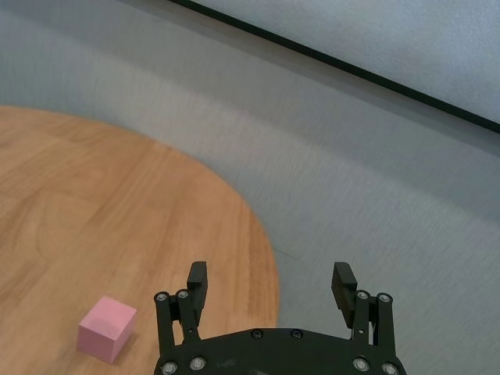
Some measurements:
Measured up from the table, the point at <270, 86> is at 17.3 cm.
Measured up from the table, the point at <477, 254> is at 5.1 cm.
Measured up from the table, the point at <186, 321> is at 14.1 cm.
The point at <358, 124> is 17.2 cm above the table.
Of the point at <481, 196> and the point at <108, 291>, the point at <108, 291> is lower.
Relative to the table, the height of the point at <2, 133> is 0.0 cm.
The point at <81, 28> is 14.5 cm above the table.
